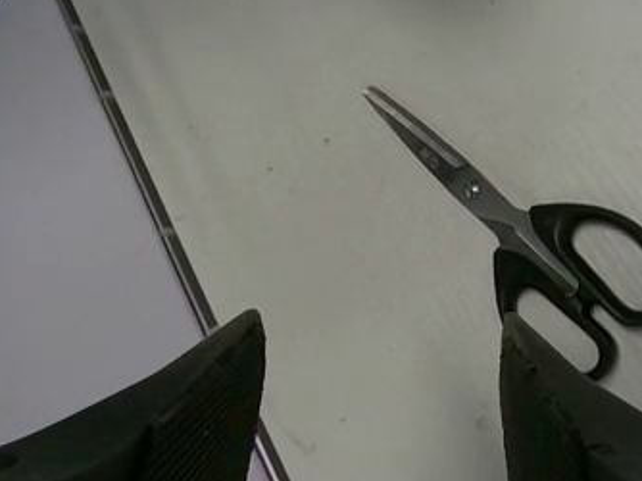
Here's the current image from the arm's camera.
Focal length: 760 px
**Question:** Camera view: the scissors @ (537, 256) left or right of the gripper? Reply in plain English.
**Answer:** Right, as far as I can tell.

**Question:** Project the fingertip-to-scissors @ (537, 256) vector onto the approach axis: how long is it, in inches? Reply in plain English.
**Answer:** Still 3.7 inches.

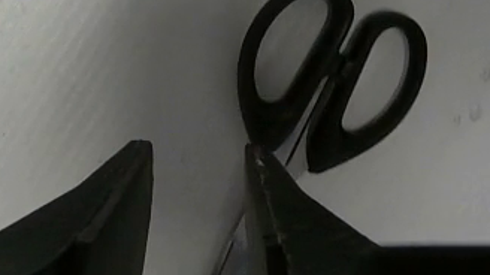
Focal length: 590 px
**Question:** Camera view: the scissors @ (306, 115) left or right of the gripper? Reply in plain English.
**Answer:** Right, as far as I can tell.

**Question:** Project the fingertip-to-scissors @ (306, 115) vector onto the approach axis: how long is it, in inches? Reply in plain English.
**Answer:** Still 1.6 inches.

